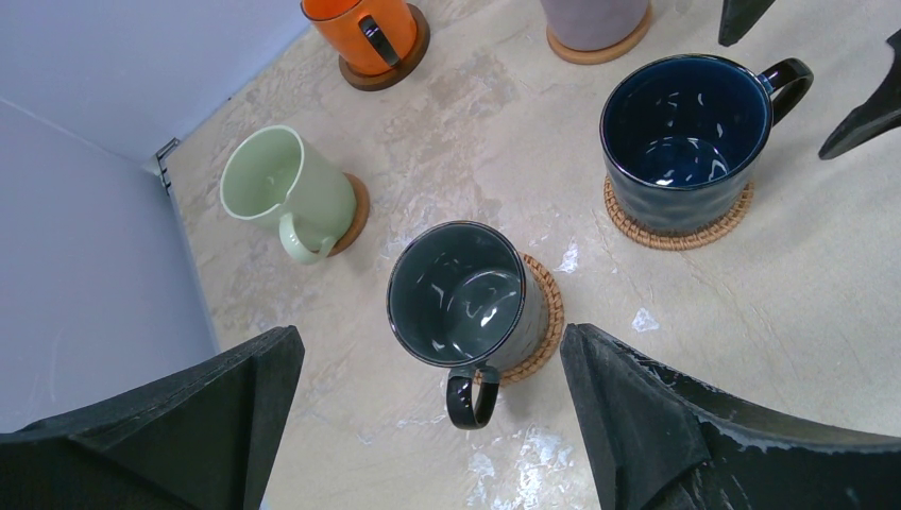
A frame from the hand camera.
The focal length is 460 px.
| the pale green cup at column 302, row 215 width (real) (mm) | 76 |
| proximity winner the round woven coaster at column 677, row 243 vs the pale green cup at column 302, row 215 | round woven coaster |
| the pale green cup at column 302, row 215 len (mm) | 116 |
